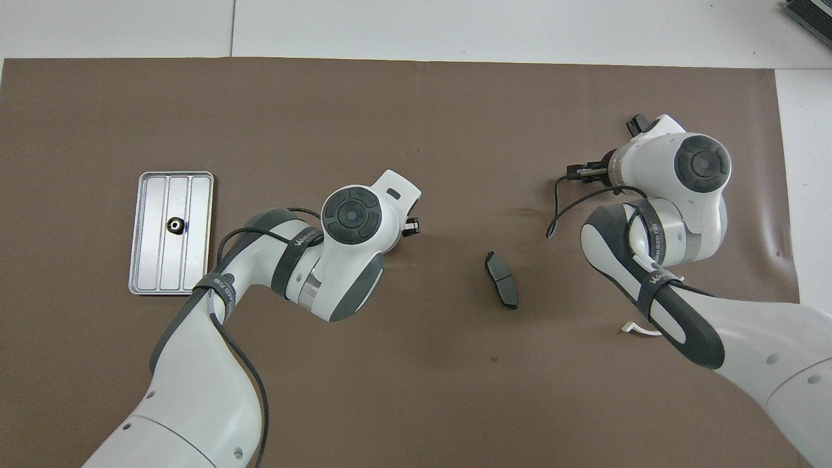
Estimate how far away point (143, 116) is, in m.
0.910
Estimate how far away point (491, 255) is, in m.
0.871
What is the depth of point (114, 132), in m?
0.901
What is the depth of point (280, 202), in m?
0.891
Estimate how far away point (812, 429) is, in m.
0.381
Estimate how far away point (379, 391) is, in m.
0.841
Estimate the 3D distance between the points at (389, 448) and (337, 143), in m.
0.593
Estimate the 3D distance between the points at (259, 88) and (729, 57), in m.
0.983
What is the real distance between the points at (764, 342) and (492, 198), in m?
0.528
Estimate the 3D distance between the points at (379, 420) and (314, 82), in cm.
68.4
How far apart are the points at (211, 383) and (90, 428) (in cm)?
62.9
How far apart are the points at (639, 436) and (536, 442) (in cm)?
19.4
